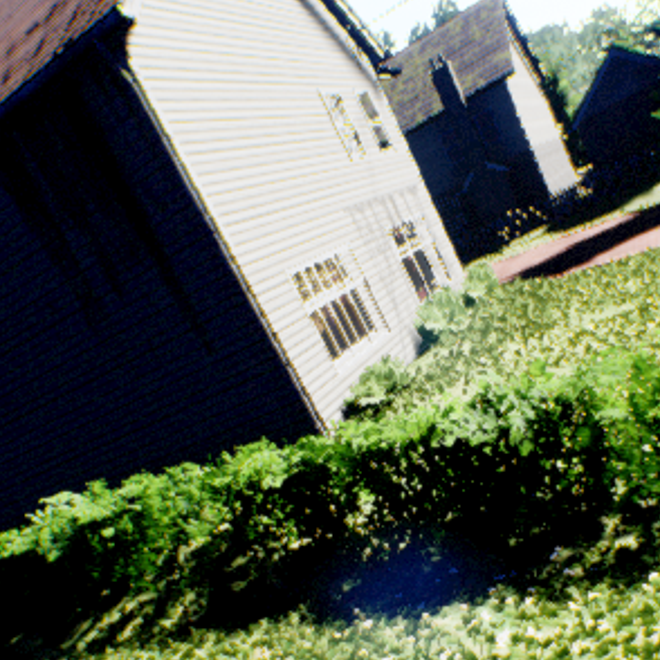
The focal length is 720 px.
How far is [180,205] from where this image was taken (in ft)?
40.1

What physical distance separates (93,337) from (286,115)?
5.80m

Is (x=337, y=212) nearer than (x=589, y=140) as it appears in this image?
Yes

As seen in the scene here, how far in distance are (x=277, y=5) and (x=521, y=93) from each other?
25219 mm

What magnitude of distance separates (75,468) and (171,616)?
7.37 m

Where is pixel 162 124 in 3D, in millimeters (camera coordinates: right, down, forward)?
(-2399, -2951, 11932)

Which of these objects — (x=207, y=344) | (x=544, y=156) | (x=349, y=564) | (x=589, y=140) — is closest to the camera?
(x=349, y=564)

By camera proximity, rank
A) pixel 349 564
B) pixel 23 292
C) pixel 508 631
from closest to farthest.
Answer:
pixel 508 631, pixel 349 564, pixel 23 292

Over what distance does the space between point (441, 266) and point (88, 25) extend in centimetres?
1074

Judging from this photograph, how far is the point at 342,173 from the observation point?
54.7 feet

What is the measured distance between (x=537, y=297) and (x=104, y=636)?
38.6 feet

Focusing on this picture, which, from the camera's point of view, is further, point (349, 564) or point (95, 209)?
point (95, 209)

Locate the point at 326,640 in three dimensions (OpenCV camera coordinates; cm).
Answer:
(-3, 292, 642)

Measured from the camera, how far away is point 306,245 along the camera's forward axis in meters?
14.1

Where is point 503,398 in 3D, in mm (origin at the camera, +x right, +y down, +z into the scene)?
(1680, 668, 6698)

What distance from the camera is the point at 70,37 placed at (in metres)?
12.2

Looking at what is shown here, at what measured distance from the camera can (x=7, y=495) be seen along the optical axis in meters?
16.1

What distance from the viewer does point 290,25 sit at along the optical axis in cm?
1732

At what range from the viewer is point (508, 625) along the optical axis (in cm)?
557

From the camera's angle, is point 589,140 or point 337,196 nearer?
point 337,196

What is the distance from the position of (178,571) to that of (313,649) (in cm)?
361

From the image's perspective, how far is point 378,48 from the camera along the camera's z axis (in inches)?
806

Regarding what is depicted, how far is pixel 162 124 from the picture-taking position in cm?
1193
